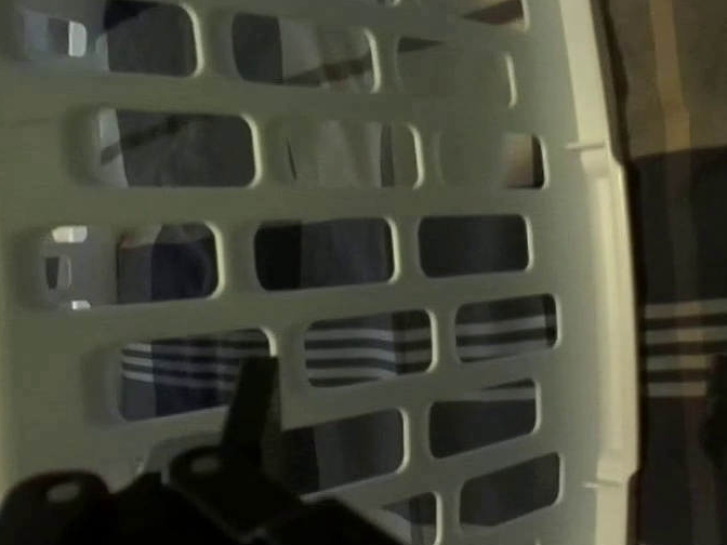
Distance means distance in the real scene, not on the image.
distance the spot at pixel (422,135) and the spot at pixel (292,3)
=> About 6.7 centimetres.
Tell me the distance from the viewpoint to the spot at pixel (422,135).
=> About 29.4 centimetres.
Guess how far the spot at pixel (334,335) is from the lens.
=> About 43.8 centimetres.
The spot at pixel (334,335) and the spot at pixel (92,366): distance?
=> About 23.1 centimetres.
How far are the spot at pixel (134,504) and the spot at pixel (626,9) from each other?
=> About 29.8 centimetres.
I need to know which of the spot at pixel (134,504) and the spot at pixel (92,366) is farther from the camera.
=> The spot at pixel (92,366).
